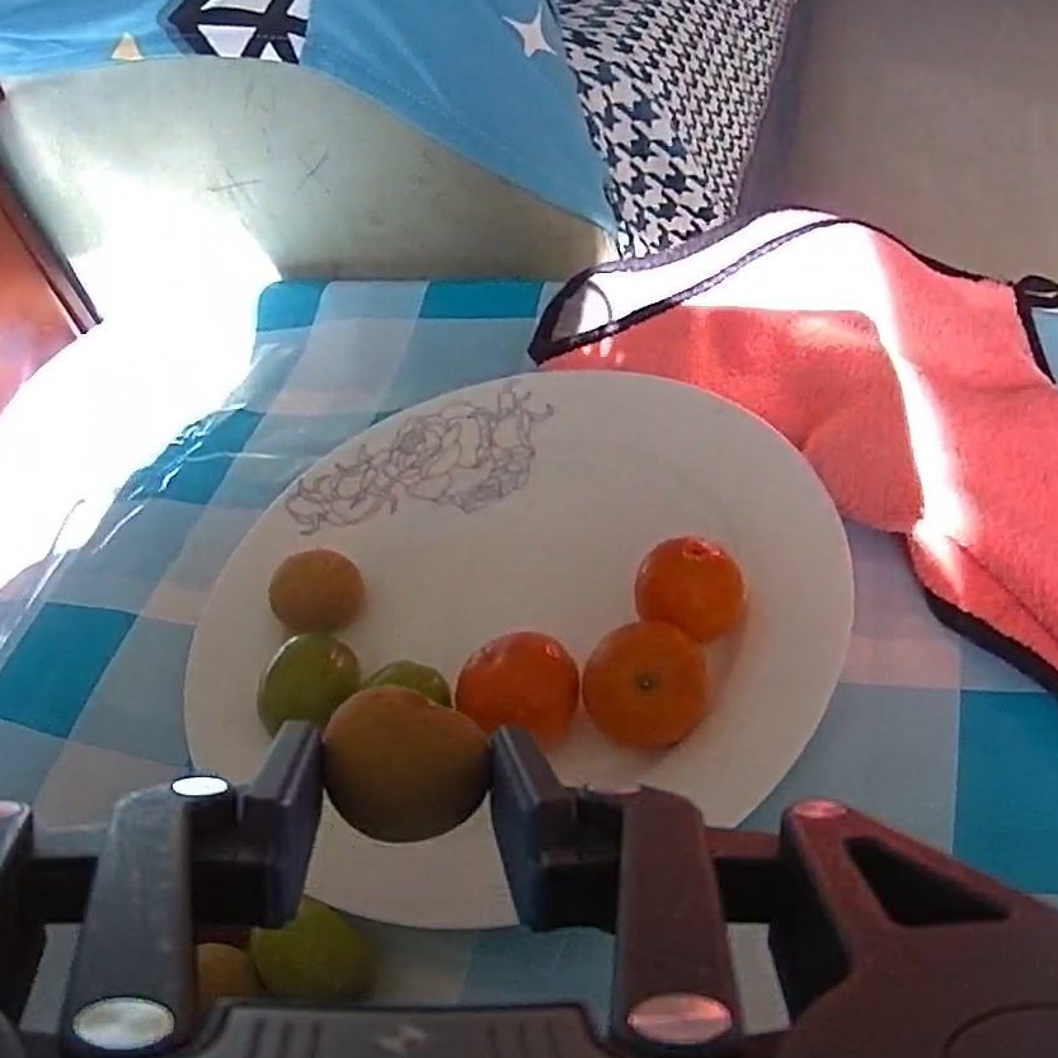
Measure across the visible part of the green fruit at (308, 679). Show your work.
Actual size ≈ 3.5 cm
Opposite edges: (265, 728), (341, 643)
Size in pixels = √((341 − 265)² + (728 − 643)²) = 114 px
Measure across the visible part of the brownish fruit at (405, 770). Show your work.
Actual size ≈ 2.3 cm
Opposite edges: (403, 688), (408, 840)
Size in pixels = √((408 − 403)² + (840 − 688)²) = 152 px
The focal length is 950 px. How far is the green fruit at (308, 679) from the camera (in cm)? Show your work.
Depth = focal length × actual size ÷ size in pixels = 950 × 3.5 ÷ 114 = 29.2 cm
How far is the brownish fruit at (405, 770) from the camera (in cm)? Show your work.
Depth = focal length × actual size ÷ size in pixels = 950 × 2.3 ÷ 152 = 14.4 cm
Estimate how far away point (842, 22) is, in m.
1.251
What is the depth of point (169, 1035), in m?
0.056
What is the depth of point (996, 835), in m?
0.192
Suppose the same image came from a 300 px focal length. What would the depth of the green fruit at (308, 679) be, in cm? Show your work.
Depth = focal length × actual size ÷ size in pixels = 300 × 3.5 ÷ 114 = 9.2 cm
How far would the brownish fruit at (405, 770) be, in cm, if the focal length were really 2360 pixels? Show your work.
Depth = focal length × actual size ÷ size in pixels = 2360 × 2.3 ÷ 152 = 35.7 cm
